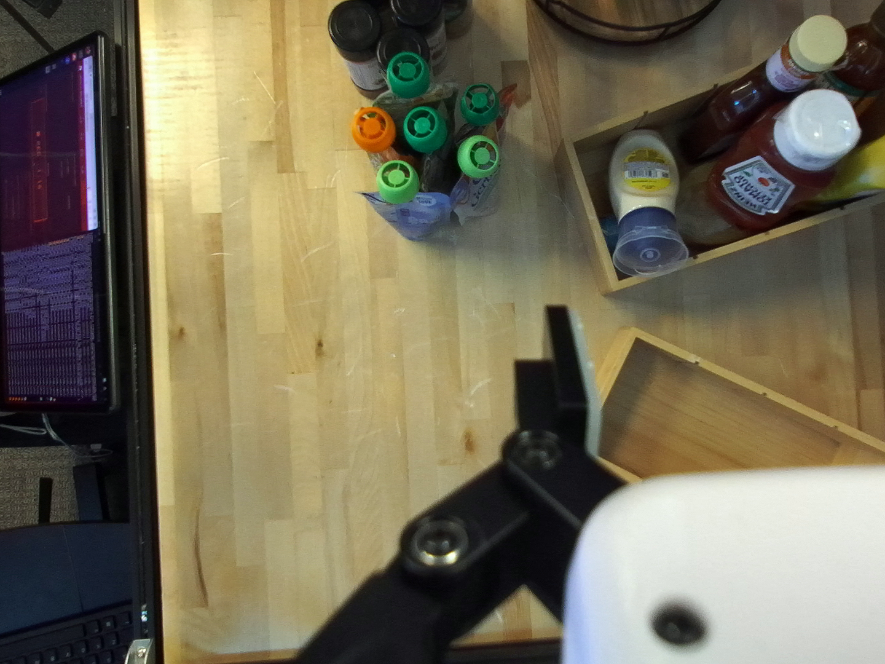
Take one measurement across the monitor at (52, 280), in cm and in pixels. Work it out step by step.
True size ≈ 35.7 cm
Edge pixels: (47, 56), (55, 411)
Size in the image = √((55 − 47)² + (411 − 56)²) = 355 px
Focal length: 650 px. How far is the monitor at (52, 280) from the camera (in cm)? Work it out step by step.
Depth = focal length × true size / size in the image = 650 × 35.7 / 355 = 65.4 cm
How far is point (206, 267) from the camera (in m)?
0.629
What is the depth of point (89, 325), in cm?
61.8
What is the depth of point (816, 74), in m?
0.447
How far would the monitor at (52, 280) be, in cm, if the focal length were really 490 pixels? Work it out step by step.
Depth = focal length × true size / size in the image = 490 × 35.7 / 355 = 49.3 cm
